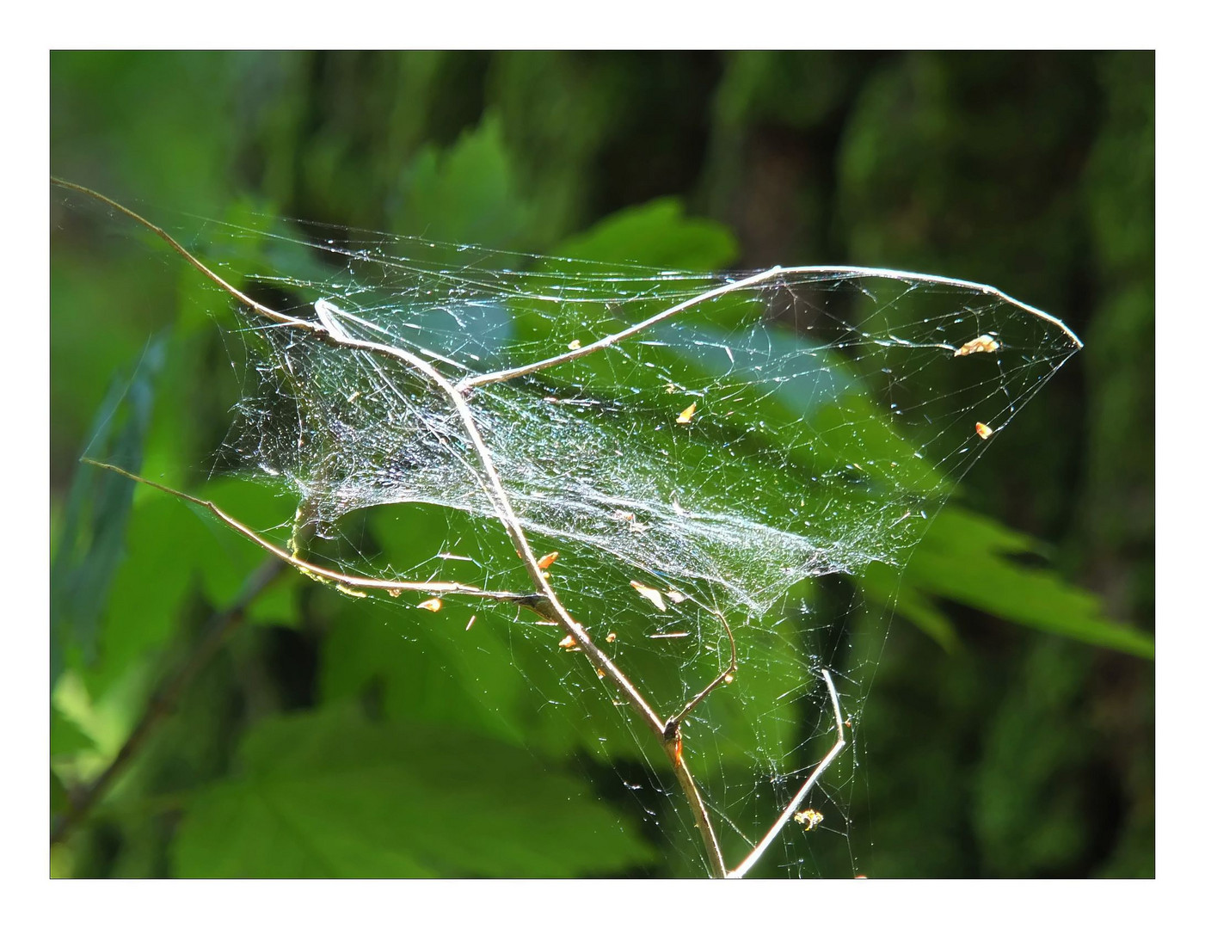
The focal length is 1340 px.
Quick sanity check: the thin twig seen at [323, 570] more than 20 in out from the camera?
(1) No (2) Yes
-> 1
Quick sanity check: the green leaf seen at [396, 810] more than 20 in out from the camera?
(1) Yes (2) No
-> 2
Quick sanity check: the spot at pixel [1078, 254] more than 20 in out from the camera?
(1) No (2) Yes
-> 1
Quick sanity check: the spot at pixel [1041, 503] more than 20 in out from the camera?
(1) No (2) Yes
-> 1
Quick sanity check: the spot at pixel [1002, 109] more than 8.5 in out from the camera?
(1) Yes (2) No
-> 1
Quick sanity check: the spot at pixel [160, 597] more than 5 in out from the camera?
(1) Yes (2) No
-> 1
